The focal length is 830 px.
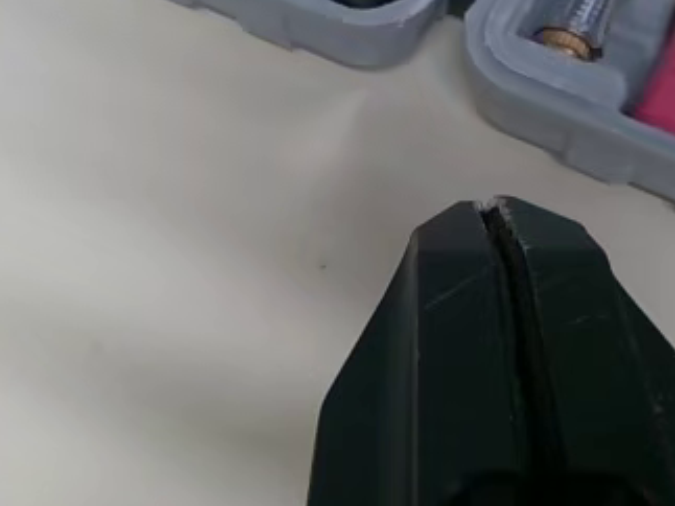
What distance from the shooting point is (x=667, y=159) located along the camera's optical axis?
14.5 cm

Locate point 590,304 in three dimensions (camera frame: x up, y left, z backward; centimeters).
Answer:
(-0.4, -2.2, -7.0)

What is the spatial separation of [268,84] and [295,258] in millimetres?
40

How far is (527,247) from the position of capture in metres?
0.077

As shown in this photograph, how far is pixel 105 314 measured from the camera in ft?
0.510

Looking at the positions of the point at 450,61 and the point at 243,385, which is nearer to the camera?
the point at 243,385

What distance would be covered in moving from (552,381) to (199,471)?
9.2 cm

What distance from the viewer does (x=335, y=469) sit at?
63mm

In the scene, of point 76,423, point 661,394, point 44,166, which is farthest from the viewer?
point 44,166

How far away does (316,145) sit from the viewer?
0.546ft

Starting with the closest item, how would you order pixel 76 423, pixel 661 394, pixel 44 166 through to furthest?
pixel 661 394 → pixel 76 423 → pixel 44 166

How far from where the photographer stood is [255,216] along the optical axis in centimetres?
16.1

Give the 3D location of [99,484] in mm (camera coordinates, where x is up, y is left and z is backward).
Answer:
(-37, 38, -143)

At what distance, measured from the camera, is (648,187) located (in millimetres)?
154

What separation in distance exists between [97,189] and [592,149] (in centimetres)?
9.6

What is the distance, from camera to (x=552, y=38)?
16.2 centimetres

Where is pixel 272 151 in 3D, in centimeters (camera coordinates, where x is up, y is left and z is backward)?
(2.0, 1.3, -16.6)

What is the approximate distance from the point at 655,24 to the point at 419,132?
5.8 cm

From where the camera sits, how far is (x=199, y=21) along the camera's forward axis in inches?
7.07

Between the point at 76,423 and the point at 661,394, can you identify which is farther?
the point at 76,423

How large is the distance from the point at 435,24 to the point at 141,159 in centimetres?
6.8

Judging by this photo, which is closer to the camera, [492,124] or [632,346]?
[632,346]
